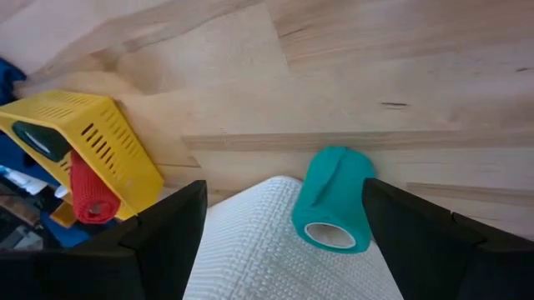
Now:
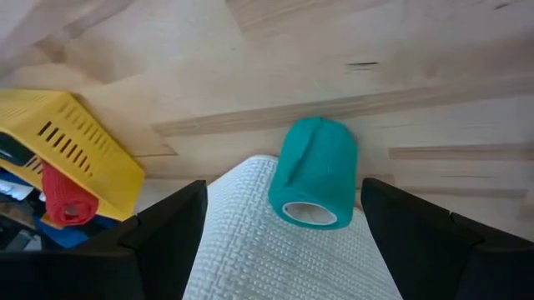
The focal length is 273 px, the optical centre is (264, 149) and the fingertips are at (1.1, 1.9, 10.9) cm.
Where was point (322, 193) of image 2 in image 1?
[345, 217]
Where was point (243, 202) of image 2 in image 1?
[265, 218]
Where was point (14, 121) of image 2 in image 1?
[63, 119]
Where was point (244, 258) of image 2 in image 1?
[263, 272]
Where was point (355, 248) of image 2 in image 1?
[365, 276]
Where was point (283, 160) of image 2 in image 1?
[309, 182]
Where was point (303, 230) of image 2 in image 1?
[318, 252]
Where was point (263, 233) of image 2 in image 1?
[282, 250]
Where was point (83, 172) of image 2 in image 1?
[111, 173]
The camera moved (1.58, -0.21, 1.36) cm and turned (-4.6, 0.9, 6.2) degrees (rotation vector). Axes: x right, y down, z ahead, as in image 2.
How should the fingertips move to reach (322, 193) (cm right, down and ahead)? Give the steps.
Match in image 1: (345, 217)
Lens distortion: small
Corrected for the turn = (345, 217) rotated by (4.6, -0.9, -6.2) degrees = (345, 185)
Disparity in x = 345 - 322 = 23 px
Pixels from centre = 345 - 264 = 81 px
Depth = (focal length * move right - pixels from centre * move ahead) / disparity = (273 * 1.58 - 81 * 1.36) / 23 = (431.34 - 110.16) / 23 = 321.18 / 23 = 14.0 cm
Right of the camera = (x - centre x) * depth / focal length = (322 - 264) * 14.0 / 273 = 3.0 cm
Down from the camera = (y - centre y) * depth / focal length = (193 - 149) * 14.0 / 273 = 2.3 cm
From the fingertips = (right, down, depth) - fingertips = (3.0, 2.3, 14.0) - (1.1, 1.9, 10.9) = (1.9, 0.4, 3.1) cm
Is that point where the fingertips would close? no
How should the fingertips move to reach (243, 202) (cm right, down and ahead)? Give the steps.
Match in image 1: (265, 218)
Lens distortion: small
Corrected for the turn = (265, 218) rotated by (4.6, -0.9, -6.2) degrees = (267, 195)
Disparity in x = 267 - 243 = 24 px
Pixels from centre = 267 - 264 = 3 px
Depth = (focal length * move right - pixels from centre * move ahead) / disparity = (273 * 1.58 - 3 * 1.36) / 24 = (431.34 - 4.08) / 24 = 427.26 / 24 = 17.8 cm
Right of the camera = (x - centre x) * depth / focal length = (243 - 264) * 17.8 / 273 = -1.4 cm
Down from the camera = (y - centre y) * depth / focal length = (202 - 149) * 17.8 / 273 = 3.5 cm
From the fingertips = (right, down, depth) - fingertips = (-1.4, 3.5, 17.8) - (1.1, 1.9, 10.9) = (-2.5, 1.6, 6.9) cm
Is that point where the fingertips would close? no
